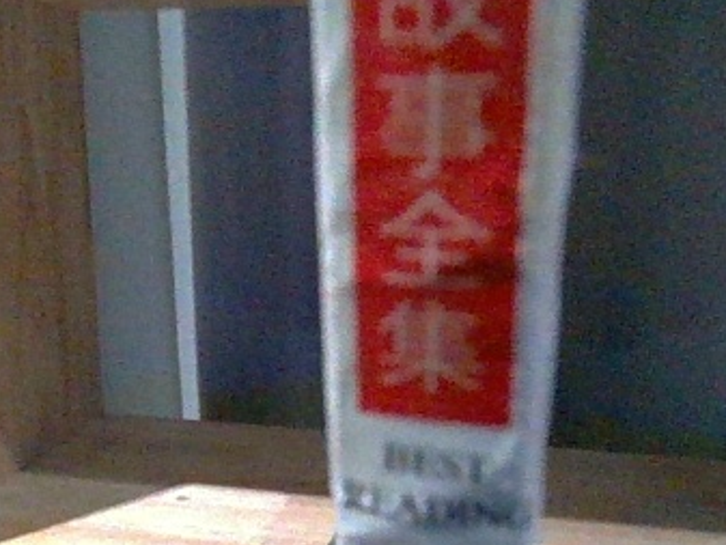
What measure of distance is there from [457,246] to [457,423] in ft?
0.035

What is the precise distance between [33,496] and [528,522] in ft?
1.825

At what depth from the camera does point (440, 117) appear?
48 millimetres

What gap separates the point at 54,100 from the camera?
2.015 ft

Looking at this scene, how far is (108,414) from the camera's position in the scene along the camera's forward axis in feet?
2.372

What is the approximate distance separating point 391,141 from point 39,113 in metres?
0.594

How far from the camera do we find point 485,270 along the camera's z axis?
0.049 meters

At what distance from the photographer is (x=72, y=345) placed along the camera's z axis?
644 mm

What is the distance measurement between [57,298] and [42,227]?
5.5cm

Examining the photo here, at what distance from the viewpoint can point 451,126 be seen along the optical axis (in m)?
0.048

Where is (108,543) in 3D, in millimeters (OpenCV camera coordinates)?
(-148, 157, 477)

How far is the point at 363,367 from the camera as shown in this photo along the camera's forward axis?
52 millimetres

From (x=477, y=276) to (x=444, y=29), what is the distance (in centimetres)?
1.3

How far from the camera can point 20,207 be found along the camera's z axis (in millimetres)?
569

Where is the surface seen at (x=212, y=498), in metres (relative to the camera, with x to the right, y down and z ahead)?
(-0.100, 0.149, 0.552)

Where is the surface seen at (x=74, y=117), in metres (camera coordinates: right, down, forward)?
(-0.212, -0.113, 0.639)

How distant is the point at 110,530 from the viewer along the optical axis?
49.7 cm
